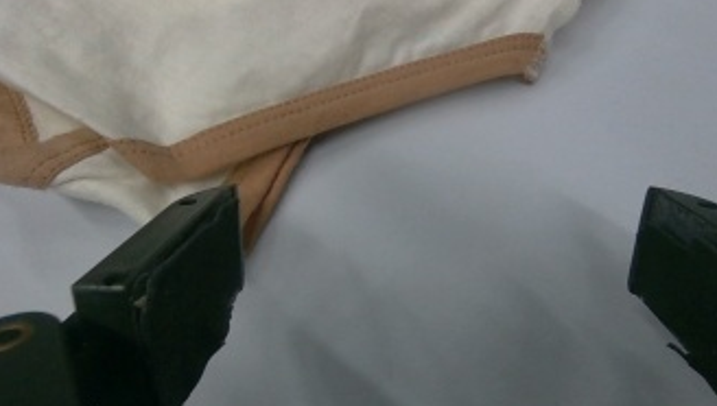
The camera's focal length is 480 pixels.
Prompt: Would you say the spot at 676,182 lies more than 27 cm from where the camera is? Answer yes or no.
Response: no

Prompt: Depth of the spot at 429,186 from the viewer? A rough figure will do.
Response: 13 cm

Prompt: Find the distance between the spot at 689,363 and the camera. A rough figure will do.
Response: 10 cm

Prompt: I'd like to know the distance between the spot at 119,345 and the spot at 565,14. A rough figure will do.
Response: 16 cm

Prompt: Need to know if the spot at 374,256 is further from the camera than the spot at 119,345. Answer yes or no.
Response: yes

